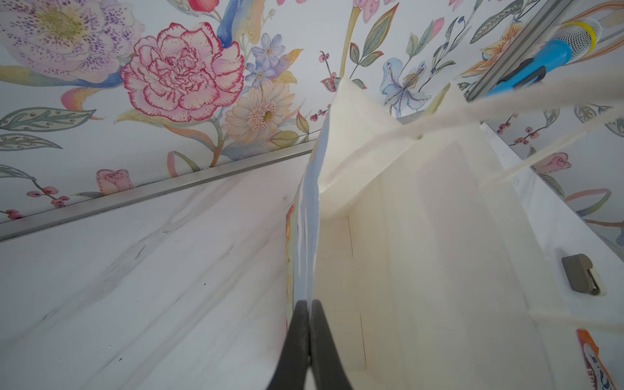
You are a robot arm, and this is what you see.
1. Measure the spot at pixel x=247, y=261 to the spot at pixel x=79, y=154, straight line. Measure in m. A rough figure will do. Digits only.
0.28
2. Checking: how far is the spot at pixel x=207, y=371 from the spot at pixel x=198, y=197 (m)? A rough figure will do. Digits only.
0.24
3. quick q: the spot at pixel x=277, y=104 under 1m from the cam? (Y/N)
Y
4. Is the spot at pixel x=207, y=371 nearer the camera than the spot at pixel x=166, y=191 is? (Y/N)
Y
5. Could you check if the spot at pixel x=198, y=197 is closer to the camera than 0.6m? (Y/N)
Y
